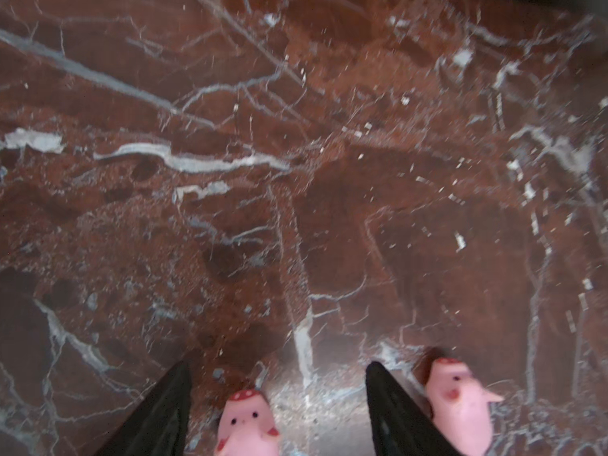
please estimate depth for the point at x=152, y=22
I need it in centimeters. Approximately 18.5 cm
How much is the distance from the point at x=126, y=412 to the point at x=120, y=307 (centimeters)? Approximately 5.3 cm
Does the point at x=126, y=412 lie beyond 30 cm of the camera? No
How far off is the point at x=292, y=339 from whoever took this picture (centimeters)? Approximately 17.3 cm
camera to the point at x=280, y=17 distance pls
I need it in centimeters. Approximately 21.3 cm
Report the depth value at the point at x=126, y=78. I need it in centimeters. Approximately 17.4 cm
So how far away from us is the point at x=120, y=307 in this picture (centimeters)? Approximately 15.0 cm
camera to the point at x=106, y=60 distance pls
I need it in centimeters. Approximately 17.2 cm
